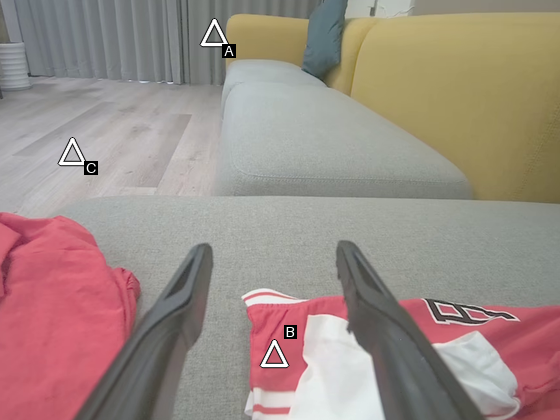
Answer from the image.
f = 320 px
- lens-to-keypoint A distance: 335.1 centimetres.
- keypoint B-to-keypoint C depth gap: 134.2 centimetres.
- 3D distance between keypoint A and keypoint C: 242.2 centimetres.
